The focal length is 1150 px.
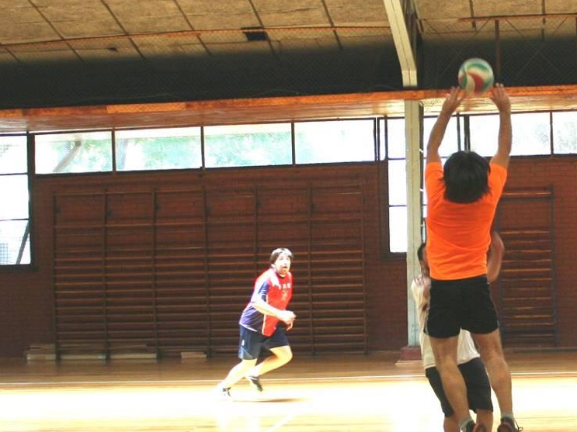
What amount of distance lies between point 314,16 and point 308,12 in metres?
0.12

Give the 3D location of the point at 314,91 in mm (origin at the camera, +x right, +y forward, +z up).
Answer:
(396, 16565, 1784)

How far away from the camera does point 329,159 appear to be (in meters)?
17.8

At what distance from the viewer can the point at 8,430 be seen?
10473mm

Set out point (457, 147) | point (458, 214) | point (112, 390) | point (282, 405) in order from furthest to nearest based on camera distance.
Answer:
point (457, 147) > point (112, 390) > point (282, 405) > point (458, 214)

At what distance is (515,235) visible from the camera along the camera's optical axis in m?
16.9

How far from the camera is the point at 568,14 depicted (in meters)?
15.2

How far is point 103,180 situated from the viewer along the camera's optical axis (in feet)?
61.0

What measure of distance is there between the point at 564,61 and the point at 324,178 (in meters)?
4.12

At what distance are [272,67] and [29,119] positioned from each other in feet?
11.6

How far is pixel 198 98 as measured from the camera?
16541 mm

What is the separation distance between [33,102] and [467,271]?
12.7m

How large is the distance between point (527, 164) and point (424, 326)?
36.9ft

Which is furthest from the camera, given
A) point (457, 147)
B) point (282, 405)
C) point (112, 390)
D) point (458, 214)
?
point (457, 147)

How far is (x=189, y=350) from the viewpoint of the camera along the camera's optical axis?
18.1m

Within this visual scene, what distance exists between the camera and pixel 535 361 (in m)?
15.5

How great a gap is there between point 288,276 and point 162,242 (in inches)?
254

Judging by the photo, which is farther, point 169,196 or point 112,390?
point 169,196

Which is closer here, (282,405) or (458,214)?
(458,214)

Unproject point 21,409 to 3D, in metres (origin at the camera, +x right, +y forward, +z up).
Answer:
(-2.68, 12.20, -1.98)

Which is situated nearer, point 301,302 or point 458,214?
point 458,214

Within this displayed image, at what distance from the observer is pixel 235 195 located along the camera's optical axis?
1804cm

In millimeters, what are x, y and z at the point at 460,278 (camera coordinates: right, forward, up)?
(887, 5881, -321)
